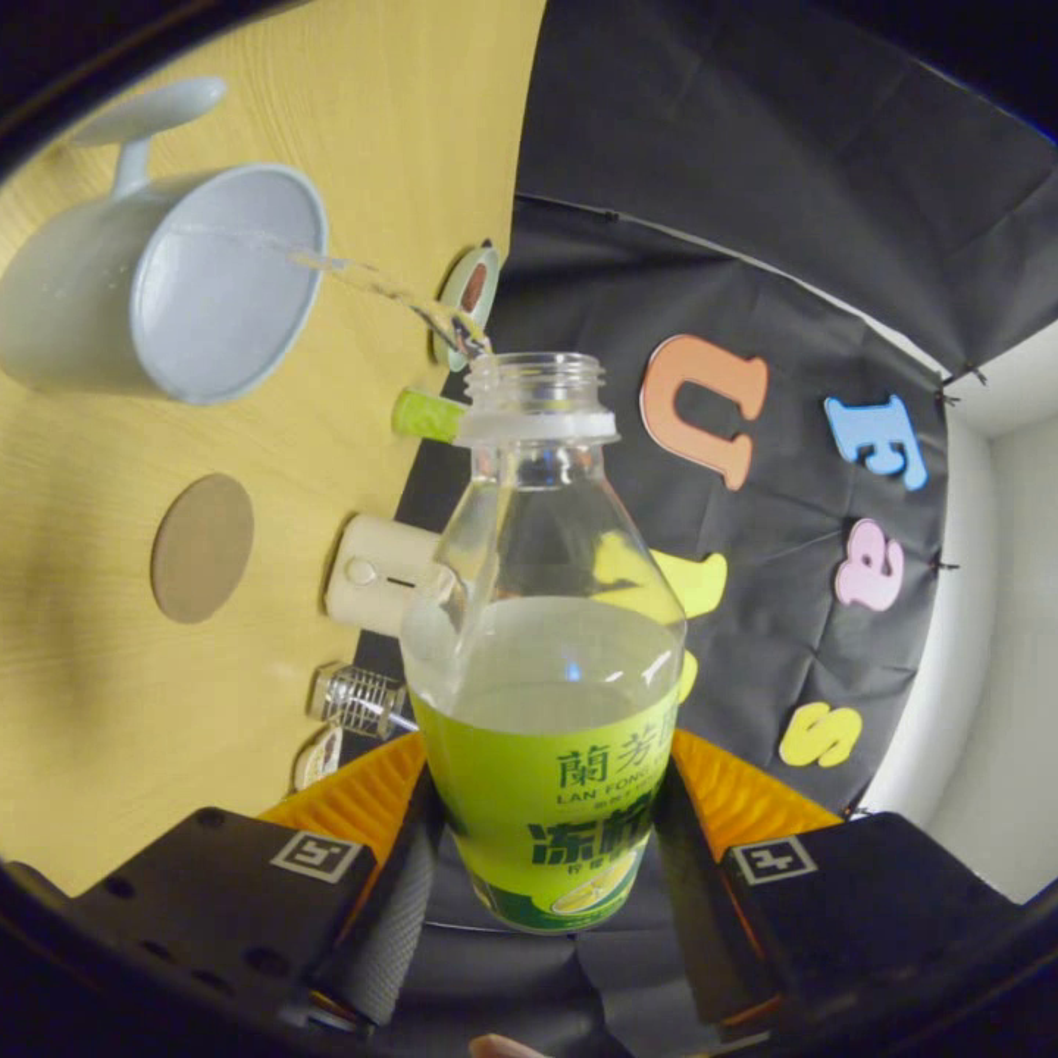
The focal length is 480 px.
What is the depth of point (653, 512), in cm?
86.2
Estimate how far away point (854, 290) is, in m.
0.851
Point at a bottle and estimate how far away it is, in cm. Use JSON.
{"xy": [547, 622], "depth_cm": 8.6}
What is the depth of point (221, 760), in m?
0.324
